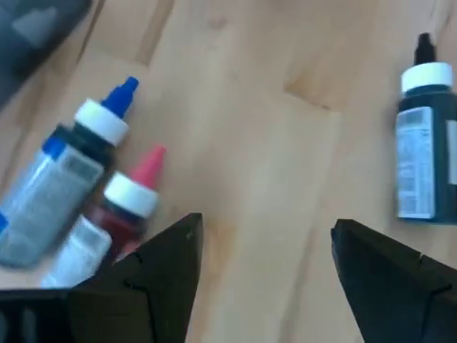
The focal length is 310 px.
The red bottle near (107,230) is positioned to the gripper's left.
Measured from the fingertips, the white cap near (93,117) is 11.7 centimeters away.
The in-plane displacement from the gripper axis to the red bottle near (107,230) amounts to 7.8 centimeters left and 2.4 centimeters down.
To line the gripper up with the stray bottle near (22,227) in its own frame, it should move 11.9 centimeters left and 2.1 centimeters down.
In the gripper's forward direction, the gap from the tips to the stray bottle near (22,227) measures 3.7 centimeters.
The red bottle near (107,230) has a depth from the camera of 15.5 centimeters.
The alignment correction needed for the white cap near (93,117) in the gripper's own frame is 9.0 centimeters left and 2.8 centimeters up.
